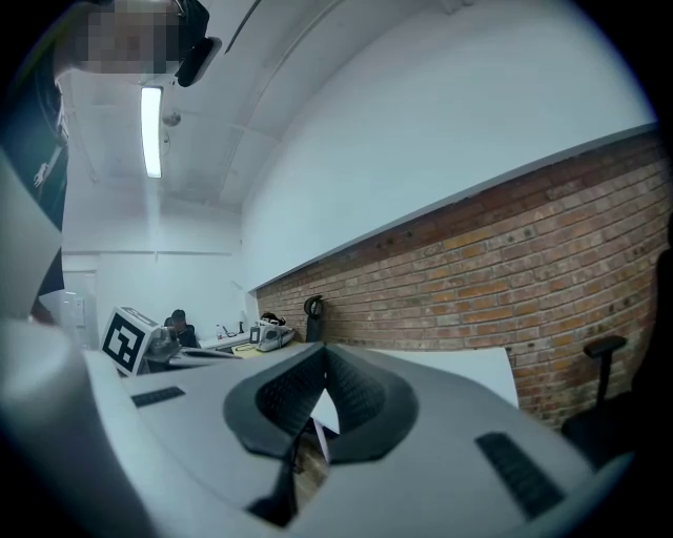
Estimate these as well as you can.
which of the surface at [272, 189] and the surface at [206, 238] does the camera see from farther away
A: the surface at [272, 189]
B: the surface at [206, 238]
B

From where the camera stands, is the surface at [405, 223] or the surface at [220, 337] closer?
A: the surface at [220, 337]
B: the surface at [405, 223]
B

Could you check which is nearer to the camera, the surface at [333, 323] or the surface at [367, 305]?
A: the surface at [333, 323]
B: the surface at [367, 305]
B

From the camera, how far is the surface at [248, 351]?
A: 1.82 meters
B: 2.71 meters
C: 4.03 meters
D: 1.23 meters
D

